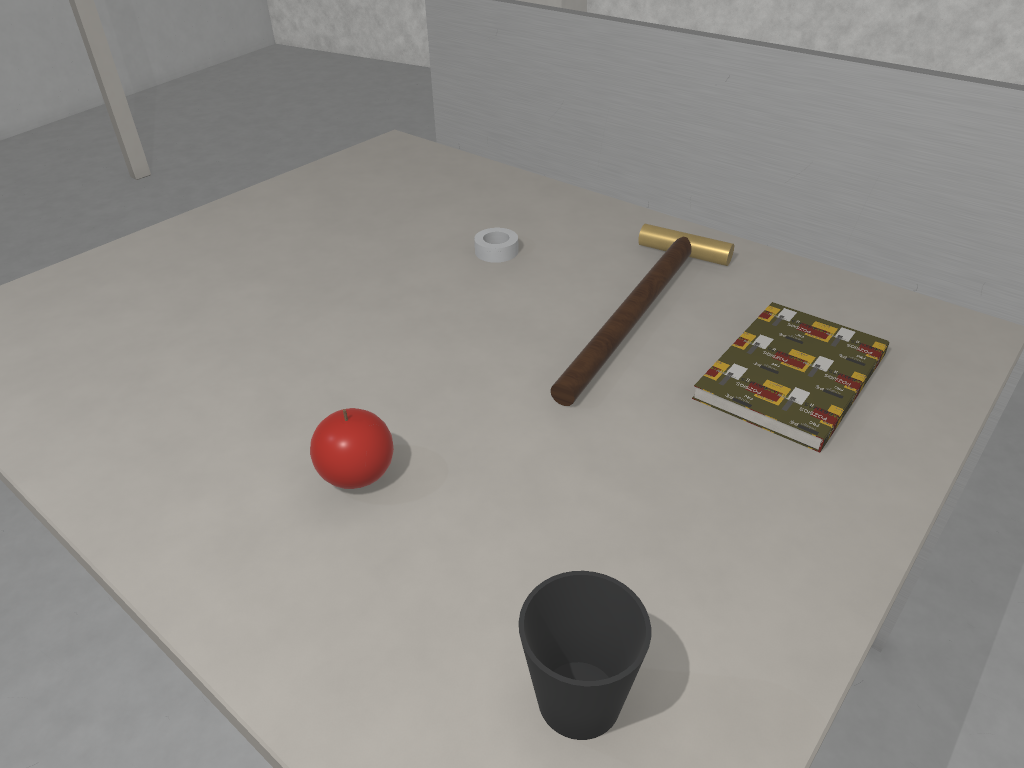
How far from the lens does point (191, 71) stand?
13.031 ft

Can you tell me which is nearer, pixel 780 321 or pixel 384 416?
pixel 384 416

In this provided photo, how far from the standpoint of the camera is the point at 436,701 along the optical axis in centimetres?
47.6

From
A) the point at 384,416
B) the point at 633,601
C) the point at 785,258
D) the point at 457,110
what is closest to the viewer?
the point at 633,601

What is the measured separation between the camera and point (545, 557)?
0.563 meters

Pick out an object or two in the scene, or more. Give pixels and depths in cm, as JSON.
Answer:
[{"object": "cup", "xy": [583, 647], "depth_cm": 48.4}, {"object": "book", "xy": [792, 374], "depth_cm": 70.4}]

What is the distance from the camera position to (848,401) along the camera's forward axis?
2.207 ft

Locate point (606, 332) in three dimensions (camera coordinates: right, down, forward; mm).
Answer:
(93, -51, 746)

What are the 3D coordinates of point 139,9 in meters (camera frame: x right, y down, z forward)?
(-1.785, -1.794, 3.627)

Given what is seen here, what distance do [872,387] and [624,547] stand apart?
315mm

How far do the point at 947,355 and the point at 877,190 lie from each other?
26.6cm

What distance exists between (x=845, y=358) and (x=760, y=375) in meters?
0.090

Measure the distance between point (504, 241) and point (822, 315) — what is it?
378mm

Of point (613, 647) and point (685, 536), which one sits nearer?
point (613, 647)

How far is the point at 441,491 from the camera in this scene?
24.30 inches

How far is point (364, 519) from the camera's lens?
0.595 metres

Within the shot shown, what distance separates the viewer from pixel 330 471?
1.929ft

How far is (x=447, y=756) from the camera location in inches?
17.69
